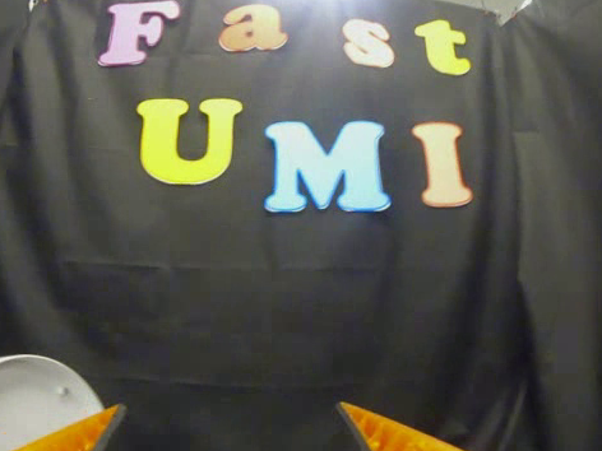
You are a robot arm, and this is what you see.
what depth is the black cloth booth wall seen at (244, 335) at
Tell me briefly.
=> Around 111.9 centimeters.
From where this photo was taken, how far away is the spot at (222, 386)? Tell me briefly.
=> The spot at (222, 386) sits about 108.3 centimeters away.
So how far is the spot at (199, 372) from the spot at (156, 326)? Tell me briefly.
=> Approximately 19.6 centimeters.
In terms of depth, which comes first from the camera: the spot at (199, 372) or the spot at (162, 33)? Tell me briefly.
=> The spot at (199, 372) is the nearer one.
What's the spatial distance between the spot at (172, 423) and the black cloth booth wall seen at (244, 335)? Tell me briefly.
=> That's roughly 38.0 centimeters.
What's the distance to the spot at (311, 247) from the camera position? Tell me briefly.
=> Roughly 118.9 centimeters.
